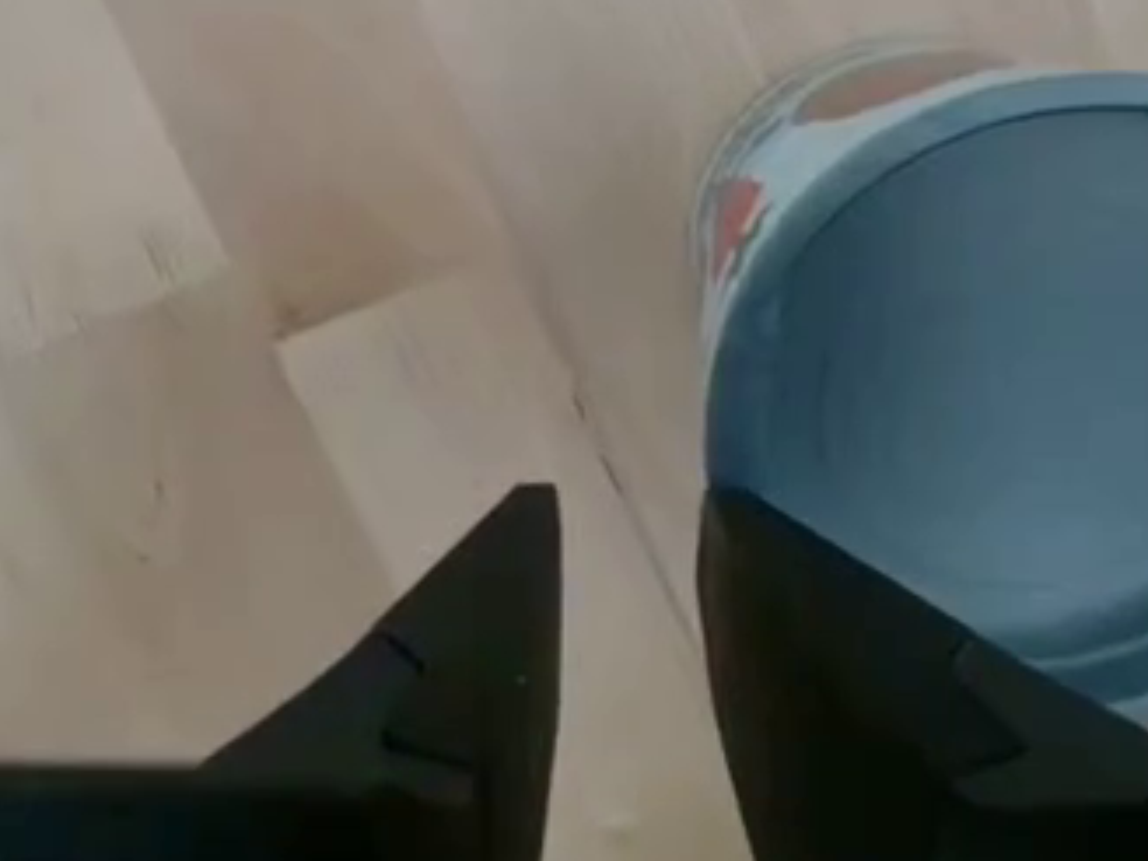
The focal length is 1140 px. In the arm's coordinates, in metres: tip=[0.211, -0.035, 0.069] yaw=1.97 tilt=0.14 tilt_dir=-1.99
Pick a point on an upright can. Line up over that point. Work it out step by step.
Upright can: at (1090, 365)
Where the gripper would land: (641, 354)
Gap right in the image: about 0.044 m
Gap up in the image: about 0.017 m
Image right, in the arm's axes = (cos(yaw), sin(yaw)) = (cos(1.97), sin(1.97)) = (-0.389, 0.921)
Image up, in the arm's axes = (-sin(yaw), cos(yaw)) = (-0.921, -0.389)
Move = gap right * image right + gap up * image up = 0.044 * (-0.389, 0.921) + 0.017 * (-0.921, -0.389) = (-0.033, 0.034) m
Target = tip + move = (0.211, -0.035) + (-0.033, 0.034) = (0.178, -0.001) m
Length of the move = sqrt((-0.033)^2 + 0.034^2) = 0.047 m
Lined up already (within 0.02 m)? 0.047 >= 0.02, so no
